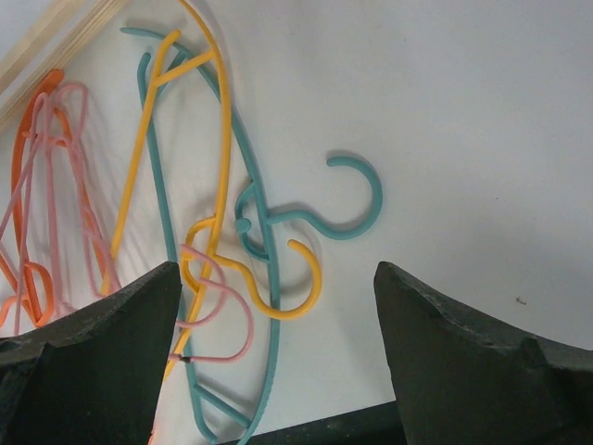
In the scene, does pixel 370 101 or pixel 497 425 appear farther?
pixel 370 101

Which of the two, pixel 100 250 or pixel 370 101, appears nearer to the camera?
pixel 370 101

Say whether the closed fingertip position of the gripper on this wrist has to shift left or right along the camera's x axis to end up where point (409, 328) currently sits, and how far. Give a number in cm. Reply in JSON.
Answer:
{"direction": "right", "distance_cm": 3.9}

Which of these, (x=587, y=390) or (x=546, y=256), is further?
(x=546, y=256)

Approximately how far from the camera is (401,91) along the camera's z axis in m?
0.27

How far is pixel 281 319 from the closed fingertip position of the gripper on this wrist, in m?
0.16

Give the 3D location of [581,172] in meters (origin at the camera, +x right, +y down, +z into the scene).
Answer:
(0.167, -0.029, 0.239)

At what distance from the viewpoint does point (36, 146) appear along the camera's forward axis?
38.8cm

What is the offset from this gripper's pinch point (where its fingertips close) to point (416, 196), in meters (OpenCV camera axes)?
(0.087, -0.035, 0.121)

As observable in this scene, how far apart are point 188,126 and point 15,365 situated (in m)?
0.30

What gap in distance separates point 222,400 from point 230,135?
0.21 meters

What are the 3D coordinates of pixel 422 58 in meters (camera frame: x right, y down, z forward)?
(0.083, -0.109, 0.268)

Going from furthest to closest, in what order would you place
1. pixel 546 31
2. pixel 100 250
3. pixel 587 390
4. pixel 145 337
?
pixel 100 250 → pixel 546 31 → pixel 145 337 → pixel 587 390

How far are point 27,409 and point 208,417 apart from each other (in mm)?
302

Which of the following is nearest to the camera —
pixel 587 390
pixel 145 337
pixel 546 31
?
pixel 587 390

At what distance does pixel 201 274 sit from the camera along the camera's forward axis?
323mm

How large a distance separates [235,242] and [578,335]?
9.18 inches

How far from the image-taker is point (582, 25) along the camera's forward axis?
0.24 metres

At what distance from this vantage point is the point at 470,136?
0.26 metres

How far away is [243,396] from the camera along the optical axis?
1.035 ft

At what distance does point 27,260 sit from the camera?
15.51 inches

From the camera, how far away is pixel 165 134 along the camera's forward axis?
1.109ft

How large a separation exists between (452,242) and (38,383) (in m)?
0.25

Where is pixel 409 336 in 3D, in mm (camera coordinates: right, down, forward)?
(31, 32, 112)

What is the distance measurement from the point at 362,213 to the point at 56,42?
0.33m

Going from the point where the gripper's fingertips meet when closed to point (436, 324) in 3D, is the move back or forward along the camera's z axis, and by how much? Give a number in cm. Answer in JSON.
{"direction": "back", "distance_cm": 5.7}

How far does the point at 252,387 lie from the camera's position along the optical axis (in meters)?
0.31
